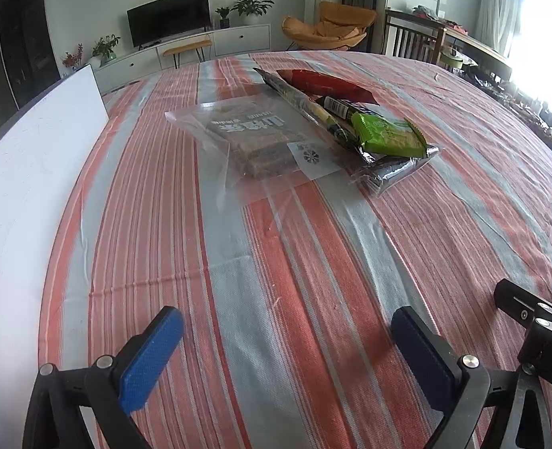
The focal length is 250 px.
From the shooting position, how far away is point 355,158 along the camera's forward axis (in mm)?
187

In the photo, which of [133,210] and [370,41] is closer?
[133,210]

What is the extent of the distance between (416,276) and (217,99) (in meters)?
0.29

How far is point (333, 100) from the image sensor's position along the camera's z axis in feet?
0.74

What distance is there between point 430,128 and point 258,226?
0.24m

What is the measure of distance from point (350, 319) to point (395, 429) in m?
0.06

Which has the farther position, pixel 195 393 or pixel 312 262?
pixel 312 262

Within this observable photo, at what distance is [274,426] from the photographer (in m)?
0.08

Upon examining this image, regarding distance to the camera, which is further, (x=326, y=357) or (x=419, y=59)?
(x=419, y=59)

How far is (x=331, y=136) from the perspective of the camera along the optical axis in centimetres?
20.7

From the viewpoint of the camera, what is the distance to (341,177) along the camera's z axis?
0.17 meters

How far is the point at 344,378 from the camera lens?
0.298ft

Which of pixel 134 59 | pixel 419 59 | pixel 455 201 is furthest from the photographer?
pixel 134 59

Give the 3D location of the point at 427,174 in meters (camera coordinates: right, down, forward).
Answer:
(0.127, -0.044, 0.176)

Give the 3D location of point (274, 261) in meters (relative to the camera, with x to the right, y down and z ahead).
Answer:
(-0.001, 0.020, 0.131)

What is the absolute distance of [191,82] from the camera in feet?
1.12

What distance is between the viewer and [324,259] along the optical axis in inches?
5.13

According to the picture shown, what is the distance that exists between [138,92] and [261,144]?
360mm

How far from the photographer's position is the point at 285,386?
0.296ft

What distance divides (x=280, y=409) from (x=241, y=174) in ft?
0.49

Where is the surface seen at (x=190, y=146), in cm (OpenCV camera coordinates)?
(-7.9, -7.2, 20.8)

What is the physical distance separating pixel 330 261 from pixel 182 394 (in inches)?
4.03

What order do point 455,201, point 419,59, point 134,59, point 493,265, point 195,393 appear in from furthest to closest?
point 134,59 → point 419,59 → point 455,201 → point 493,265 → point 195,393
